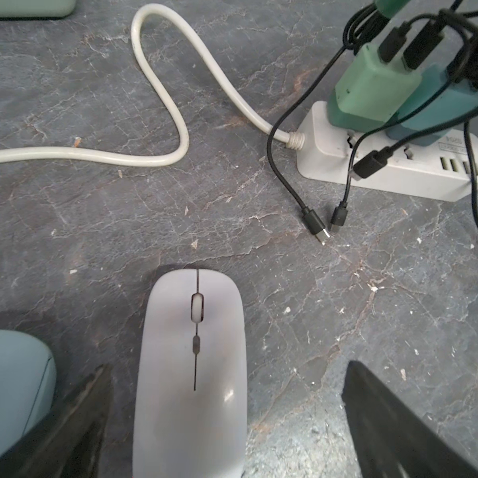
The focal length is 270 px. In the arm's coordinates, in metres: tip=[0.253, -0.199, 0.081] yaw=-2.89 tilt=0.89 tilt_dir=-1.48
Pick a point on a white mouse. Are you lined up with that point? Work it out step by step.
White mouse: pixel (189, 437)
Spot straight below the gripper: (209, 374)
Offset right in the image ≈ -0.009 m
Offset up in the image ≈ -0.024 m
Image right, in the arm's axes = (cos(yaw), sin(yaw)) = (cos(-2.89), sin(-2.89)) = (-0.969, -0.249)
Image up, in the arm's axes = (-sin(yaw), cos(yaw)) = (0.249, -0.969)
Move = offset right · image right + offset up · image up = -0.009 · (-0.969, -0.249) + (-0.024) · (0.249, -0.969) = (0.003, 0.025) m
Goal = tip + move = (0.253, -0.199) + (0.003, 0.025) = (0.256, -0.174) m
Distance to move = √(0.003² + 0.025²) = 0.025 m
Lined up (within 0.02 m)? 0.025 ≥ 0.02, so no
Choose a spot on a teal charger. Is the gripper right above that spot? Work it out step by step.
Teal charger: pixel (460, 98)
Spot straight below the gripper: (209, 374)
Offset right in the image ≈ 0.153 m
Offset up in the image ≈ 0.150 m
Image right, in the arm's axes = (cos(yaw), sin(yaw)) = (cos(-2.89), sin(-2.89)) = (-0.969, -0.249)
Image up, in the arm's axes = (-sin(yaw), cos(yaw)) = (0.249, -0.969)
Move = offset right · image right + offset up · image up = 0.153 · (-0.969, -0.249) + 0.150 · (0.249, -0.969) = (-0.111, -0.183) m
Goal = tip + move = (0.253, -0.199) + (-0.111, -0.183) = (0.142, -0.382) m
Distance to move = √((-0.111)² + (-0.183)²) = 0.214 m
Lined up (within 0.02 m)? 0.214 ≥ 0.02, so no
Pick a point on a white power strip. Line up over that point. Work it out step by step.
White power strip: pixel (426, 171)
Spot straight below the gripper: (209, 374)
Offset right in the image ≈ 0.164 m
Offset up in the image ≈ 0.128 m
Image right, in the arm's axes = (cos(yaw), sin(yaw)) = (cos(-2.89), sin(-2.89)) = (-0.969, -0.249)
Image up, in the arm's axes = (-sin(yaw), cos(yaw)) = (0.249, -0.969)
Move = offset right · image right + offset up · image up = 0.164 · (-0.969, -0.249) + 0.128 · (0.249, -0.969) = (-0.127, -0.165) m
Goal = tip + move = (0.253, -0.199) + (-0.127, -0.165) = (0.126, -0.364) m
Distance to move = √((-0.127)² + (-0.165)²) = 0.208 m
Lined up already (within 0.02 m)? 0.208 ≥ 0.02, so no
